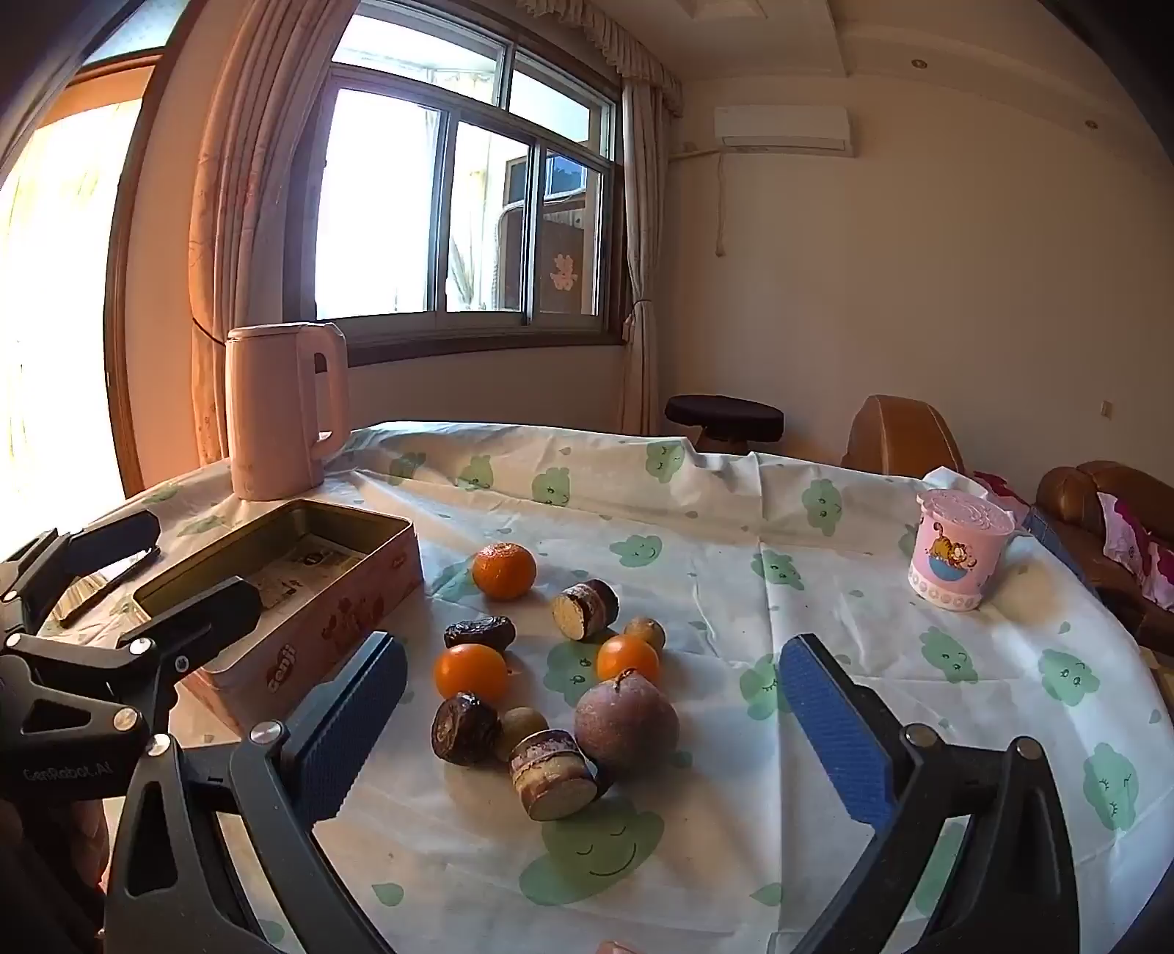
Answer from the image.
> In a left-right flipped copy of this picture, which side would the pink kettle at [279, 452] be on relative to the pink cartoon cup, right or left?
right
> After a horizontal flip of the picture, which one should I tell a viewer is the leftmost, the pink kettle or the pink cartoon cup?
the pink cartoon cup
> Does the pink kettle fail to be nearer the camera than the pink cartoon cup?
yes
